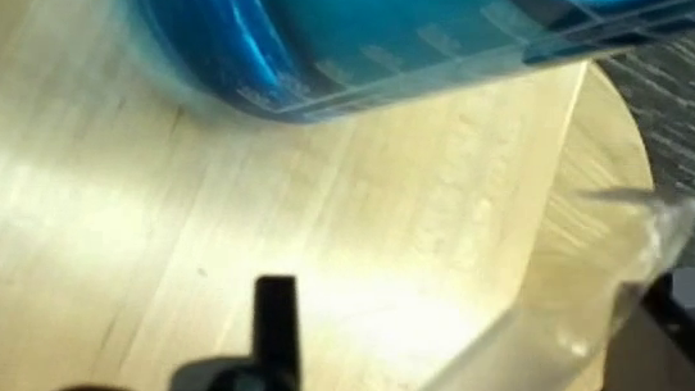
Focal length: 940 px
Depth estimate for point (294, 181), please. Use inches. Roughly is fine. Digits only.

11

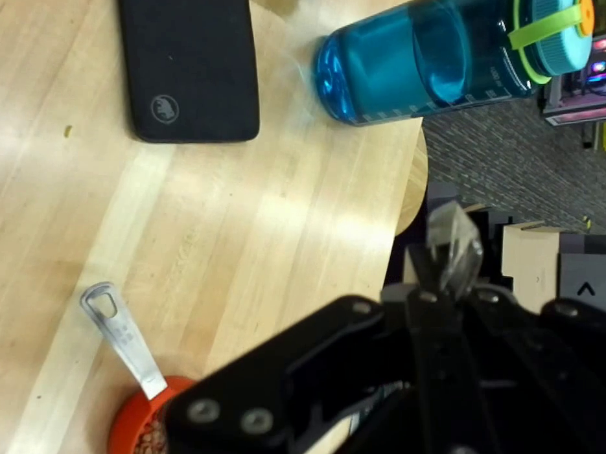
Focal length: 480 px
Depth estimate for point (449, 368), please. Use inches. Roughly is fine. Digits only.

4

